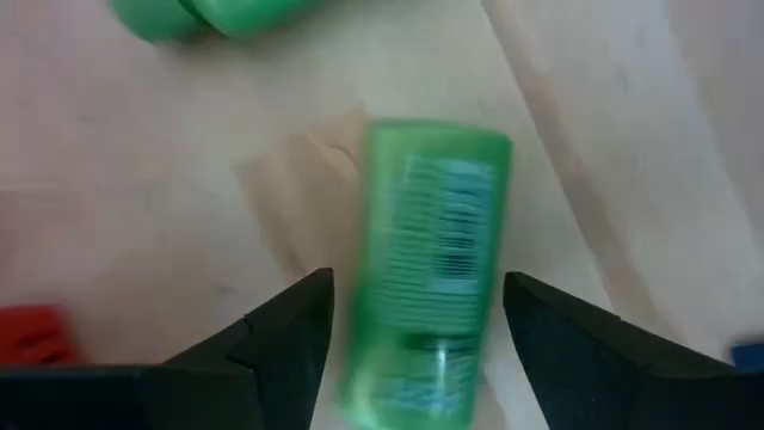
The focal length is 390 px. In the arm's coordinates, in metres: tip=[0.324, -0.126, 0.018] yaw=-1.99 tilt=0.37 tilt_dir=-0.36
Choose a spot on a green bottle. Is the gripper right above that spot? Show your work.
Green bottle: pixel (436, 178)
Where the gripper would land: (420, 286)
Offset right in the picture ≈ 0.004 m
Offset up in the picture ≈ 0.029 m
Picture right, in the arm's axes = (cos(yaw), sin(yaw)) = (cos(-1.99), sin(-1.99)) = (-0.407, -0.913)
Picture up, in the arm's axes = (-sin(yaw), cos(yaw)) = (0.913, -0.407)
Move = offset right * picture right + offset up * picture up = 0.004 * (-0.407, -0.913) + 0.029 * (0.913, -0.407) = (0.025, -0.015) m
New position = tip + move = (0.324, -0.126) + (0.025, -0.015) = (0.349, -0.141) m
Length of the move = sqrt(0.025^2 + (-0.015)^2) = 0.029 m
Lined up (within 0.02 m)? 0.029 >= 0.02, so no
